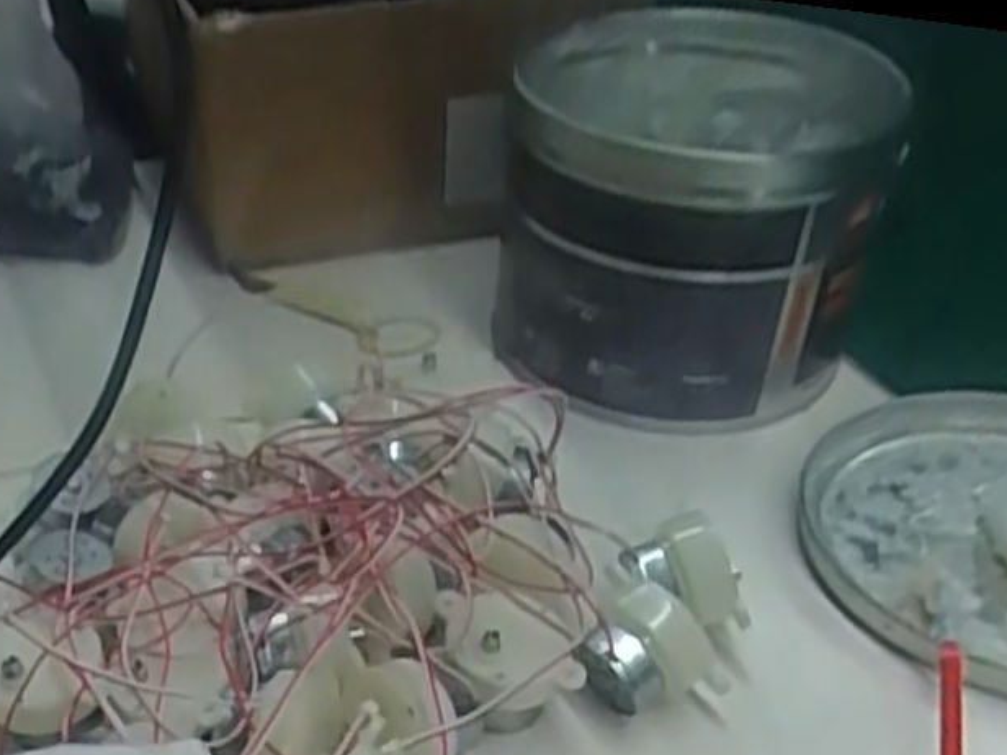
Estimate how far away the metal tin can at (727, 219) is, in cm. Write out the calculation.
Opposite edges: (695, 7), (695, 432)
Actual size ≈ 15.8 cm
Apparent size = 432 − 7 = 425 px
Focal length ≈ 1250 px
Depth = focal length × actual size / apparent size = 1250 × 15.8 / 425 = 46.5 cm
